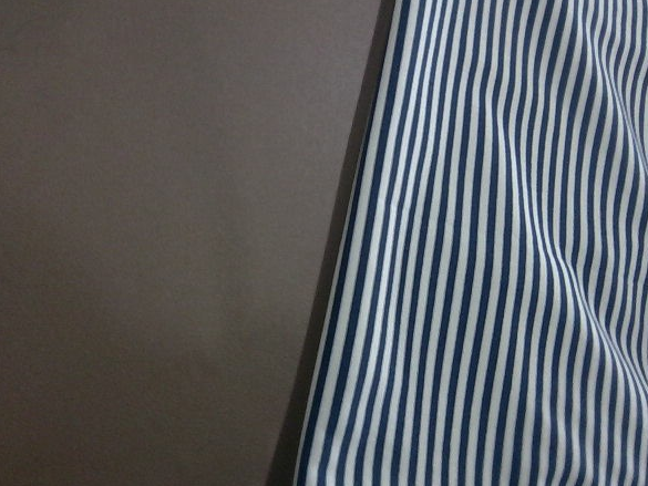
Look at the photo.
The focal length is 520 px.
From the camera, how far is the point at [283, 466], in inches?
6.2 inches
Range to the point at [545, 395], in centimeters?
19.5 centimeters
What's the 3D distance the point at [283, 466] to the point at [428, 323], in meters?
0.068 meters
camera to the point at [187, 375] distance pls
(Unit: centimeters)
15.3 centimeters
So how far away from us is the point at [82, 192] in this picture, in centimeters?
14.9 centimeters
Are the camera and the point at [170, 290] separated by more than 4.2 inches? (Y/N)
Y
